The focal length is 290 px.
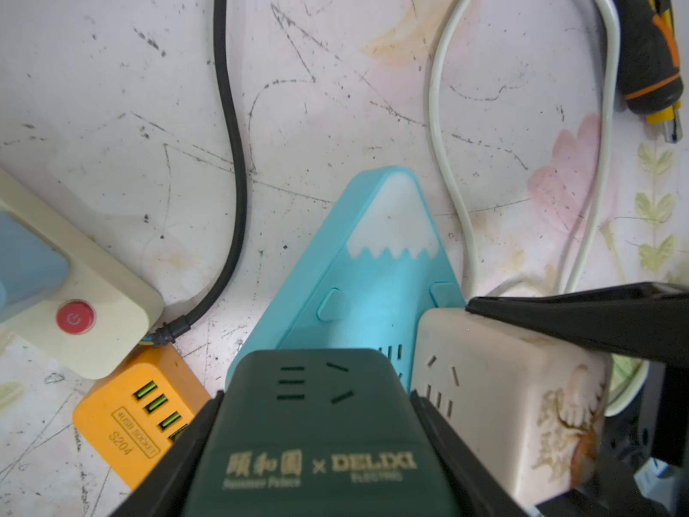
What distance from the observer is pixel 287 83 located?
0.188 meters

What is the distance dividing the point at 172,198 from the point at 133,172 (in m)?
0.025

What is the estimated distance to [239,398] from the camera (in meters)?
0.078

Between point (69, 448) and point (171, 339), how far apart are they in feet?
0.307

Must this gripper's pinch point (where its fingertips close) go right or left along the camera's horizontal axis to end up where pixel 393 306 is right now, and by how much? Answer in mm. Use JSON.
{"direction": "right", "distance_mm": 33}

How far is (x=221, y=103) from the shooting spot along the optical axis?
168 millimetres

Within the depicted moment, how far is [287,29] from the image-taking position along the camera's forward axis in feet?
0.604

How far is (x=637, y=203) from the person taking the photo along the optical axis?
317 millimetres

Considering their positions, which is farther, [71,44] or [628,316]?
[71,44]

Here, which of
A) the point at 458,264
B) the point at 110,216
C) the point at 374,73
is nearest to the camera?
the point at 110,216

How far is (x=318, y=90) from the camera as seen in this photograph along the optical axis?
0.195m

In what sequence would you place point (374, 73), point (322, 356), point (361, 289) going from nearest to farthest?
point (322, 356)
point (361, 289)
point (374, 73)

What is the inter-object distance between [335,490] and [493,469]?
0.089m

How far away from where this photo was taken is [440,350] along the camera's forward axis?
0.142 metres

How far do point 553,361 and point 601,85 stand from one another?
0.962ft

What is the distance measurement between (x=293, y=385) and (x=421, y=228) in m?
0.099

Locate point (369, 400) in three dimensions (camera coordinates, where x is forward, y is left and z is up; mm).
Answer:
(81, -6, -36)

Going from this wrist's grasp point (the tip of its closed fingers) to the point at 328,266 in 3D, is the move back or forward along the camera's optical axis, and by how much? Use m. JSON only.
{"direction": "forward", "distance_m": 0.032}

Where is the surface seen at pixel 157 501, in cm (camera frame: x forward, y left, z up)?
(5.7, 3.8, -4.7)

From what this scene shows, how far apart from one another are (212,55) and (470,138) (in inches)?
7.76

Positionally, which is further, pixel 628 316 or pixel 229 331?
pixel 229 331

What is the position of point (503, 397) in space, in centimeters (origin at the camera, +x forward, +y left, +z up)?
(11.5, -5.8, -4.8)

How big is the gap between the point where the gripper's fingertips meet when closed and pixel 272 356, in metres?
0.023

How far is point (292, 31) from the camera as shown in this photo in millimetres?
185

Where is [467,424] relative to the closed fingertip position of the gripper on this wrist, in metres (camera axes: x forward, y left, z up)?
(0.031, -0.059, -0.016)

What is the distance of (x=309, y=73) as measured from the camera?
0.630 ft

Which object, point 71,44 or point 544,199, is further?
point 544,199
